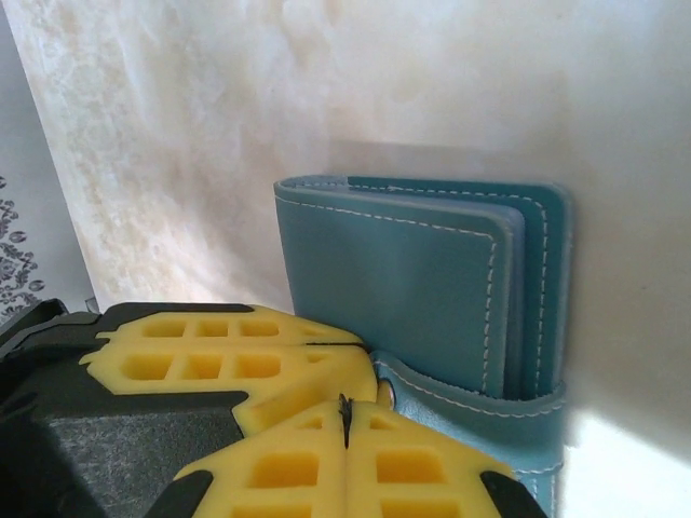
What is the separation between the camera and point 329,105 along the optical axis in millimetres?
115

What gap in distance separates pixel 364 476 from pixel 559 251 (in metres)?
0.054

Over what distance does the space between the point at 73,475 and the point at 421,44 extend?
0.358 feet

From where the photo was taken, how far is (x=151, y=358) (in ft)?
0.318

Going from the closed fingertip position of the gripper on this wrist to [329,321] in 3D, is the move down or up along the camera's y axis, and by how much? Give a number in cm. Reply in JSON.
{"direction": "up", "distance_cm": 1.9}

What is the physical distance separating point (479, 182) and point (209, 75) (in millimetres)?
113

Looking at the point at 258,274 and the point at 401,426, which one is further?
the point at 258,274

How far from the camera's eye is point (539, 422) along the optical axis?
8.7cm

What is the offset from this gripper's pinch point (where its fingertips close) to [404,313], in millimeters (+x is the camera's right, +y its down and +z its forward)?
(13, -24, 5)

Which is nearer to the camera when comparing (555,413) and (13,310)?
(555,413)

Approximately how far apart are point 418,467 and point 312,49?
0.103 metres

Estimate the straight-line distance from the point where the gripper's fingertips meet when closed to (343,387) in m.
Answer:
0.009

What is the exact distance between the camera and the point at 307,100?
121mm

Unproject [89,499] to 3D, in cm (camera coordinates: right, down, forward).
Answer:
(-4.8, 4.4, 7.8)

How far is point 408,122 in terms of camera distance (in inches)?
3.91

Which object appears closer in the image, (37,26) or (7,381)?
(7,381)

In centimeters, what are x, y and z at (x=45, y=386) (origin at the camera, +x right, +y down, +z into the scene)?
(-6.2, 2.5, 8.7)

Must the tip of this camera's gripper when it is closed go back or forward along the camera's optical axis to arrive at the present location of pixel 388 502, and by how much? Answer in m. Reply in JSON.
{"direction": "back", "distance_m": 0.036}

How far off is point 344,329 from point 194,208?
0.119 meters

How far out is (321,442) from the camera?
7.2 cm

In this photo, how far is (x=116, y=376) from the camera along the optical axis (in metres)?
0.088

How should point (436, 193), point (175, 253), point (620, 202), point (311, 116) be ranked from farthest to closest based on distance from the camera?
point (175, 253) → point (311, 116) → point (436, 193) → point (620, 202)

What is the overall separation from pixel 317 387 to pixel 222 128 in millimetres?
109

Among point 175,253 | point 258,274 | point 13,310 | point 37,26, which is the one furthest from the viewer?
point 13,310

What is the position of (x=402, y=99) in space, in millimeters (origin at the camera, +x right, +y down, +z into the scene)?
(13, -38, 98)

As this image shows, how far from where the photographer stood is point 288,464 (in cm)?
7.1

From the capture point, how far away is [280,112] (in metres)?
0.132
